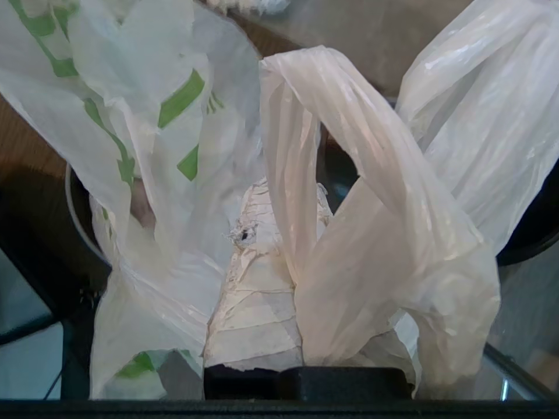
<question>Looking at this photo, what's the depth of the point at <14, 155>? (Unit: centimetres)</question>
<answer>About 59.0 centimetres</answer>
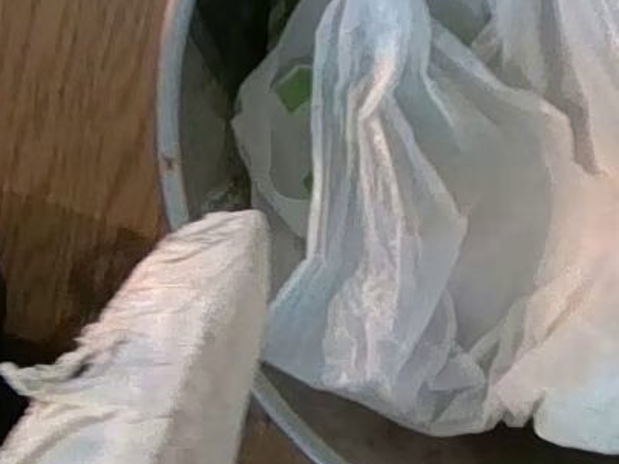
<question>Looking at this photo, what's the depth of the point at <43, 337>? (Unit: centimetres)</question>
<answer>About 62.9 centimetres</answer>
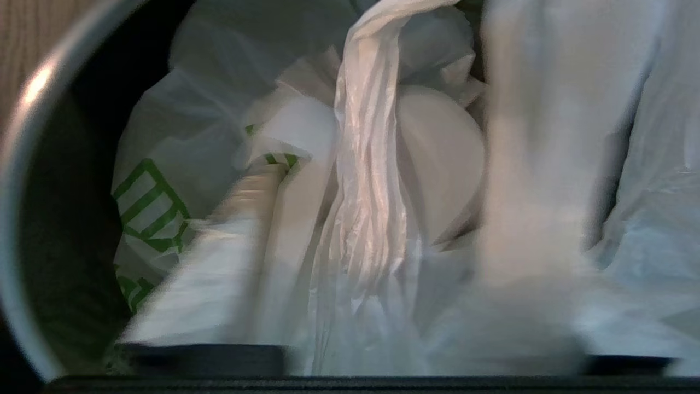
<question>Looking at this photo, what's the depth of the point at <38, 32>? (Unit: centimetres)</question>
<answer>About 30.3 centimetres</answer>
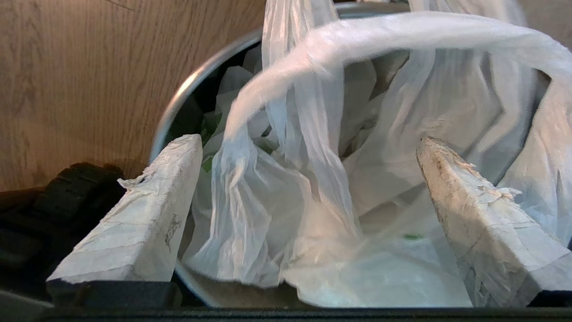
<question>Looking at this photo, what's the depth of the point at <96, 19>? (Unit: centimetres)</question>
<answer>About 41.4 centimetres</answer>
